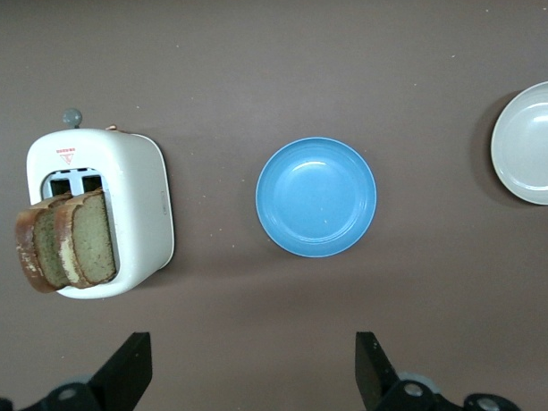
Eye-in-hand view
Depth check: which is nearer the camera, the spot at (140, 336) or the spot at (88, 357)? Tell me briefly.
The nearer one is the spot at (140, 336).

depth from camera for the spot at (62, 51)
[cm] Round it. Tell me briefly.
Around 58 centimeters.

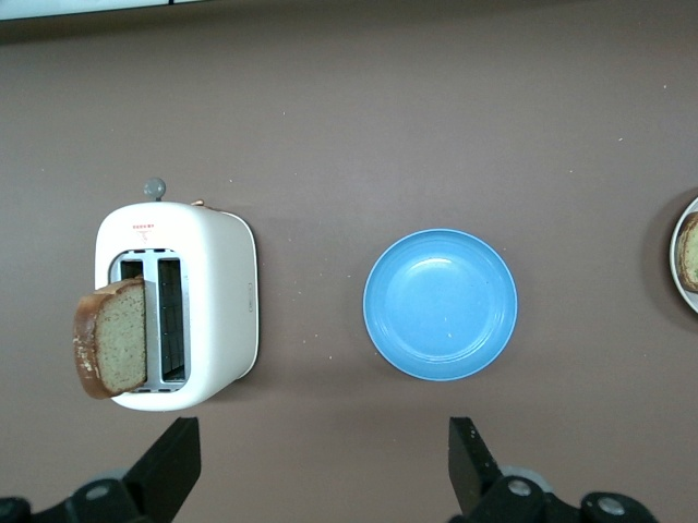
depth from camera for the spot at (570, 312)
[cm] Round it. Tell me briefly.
Around 56 centimeters.

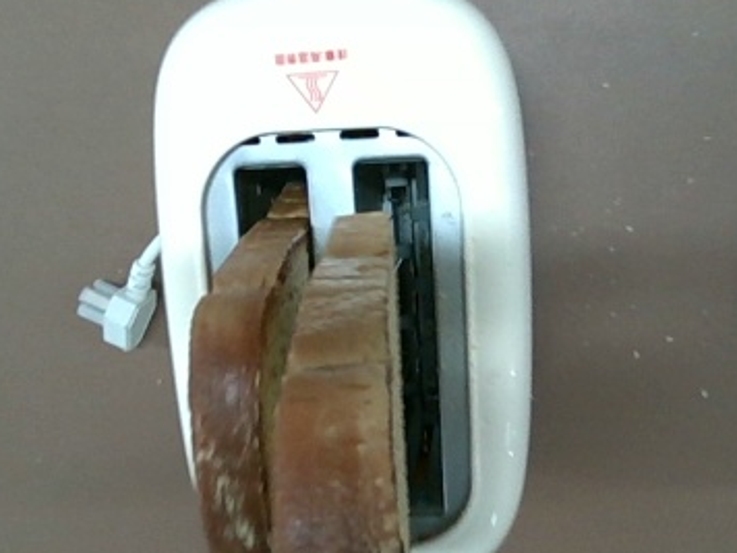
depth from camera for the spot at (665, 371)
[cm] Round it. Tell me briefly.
Around 43 centimeters.

